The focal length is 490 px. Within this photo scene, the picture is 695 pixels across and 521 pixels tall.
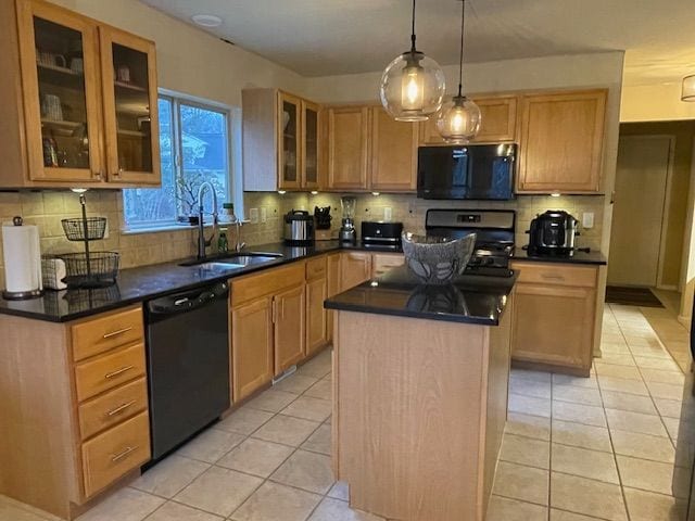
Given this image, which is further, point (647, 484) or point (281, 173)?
point (281, 173)

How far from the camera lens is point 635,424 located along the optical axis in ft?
9.51

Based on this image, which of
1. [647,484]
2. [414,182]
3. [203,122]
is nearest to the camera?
[647,484]

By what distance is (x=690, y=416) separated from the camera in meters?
1.88

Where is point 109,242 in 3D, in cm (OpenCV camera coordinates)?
(-136, -10, 278)

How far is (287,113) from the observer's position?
394 centimetres

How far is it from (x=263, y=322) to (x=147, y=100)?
1481 millimetres

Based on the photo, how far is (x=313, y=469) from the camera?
2.41m

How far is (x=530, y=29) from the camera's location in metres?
3.29

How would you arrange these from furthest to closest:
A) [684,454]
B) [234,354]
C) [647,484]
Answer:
[234,354]
[647,484]
[684,454]

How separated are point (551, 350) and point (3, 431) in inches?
135

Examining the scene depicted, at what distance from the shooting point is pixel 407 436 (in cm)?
198

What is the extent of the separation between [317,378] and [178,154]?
1.88 m

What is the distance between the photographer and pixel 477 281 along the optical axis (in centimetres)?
248

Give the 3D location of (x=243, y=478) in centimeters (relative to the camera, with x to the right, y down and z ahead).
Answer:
(-50, 105, 233)

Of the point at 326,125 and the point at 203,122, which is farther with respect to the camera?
the point at 326,125

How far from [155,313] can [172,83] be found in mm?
1665

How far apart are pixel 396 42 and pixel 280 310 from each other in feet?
6.96

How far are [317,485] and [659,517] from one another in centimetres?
148

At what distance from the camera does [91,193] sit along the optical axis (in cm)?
267

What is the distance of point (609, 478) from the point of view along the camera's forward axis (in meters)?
2.36

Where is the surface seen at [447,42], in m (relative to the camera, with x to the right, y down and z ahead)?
(0.74, -1.61, 3.60)

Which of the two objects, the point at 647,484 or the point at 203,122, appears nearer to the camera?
the point at 647,484
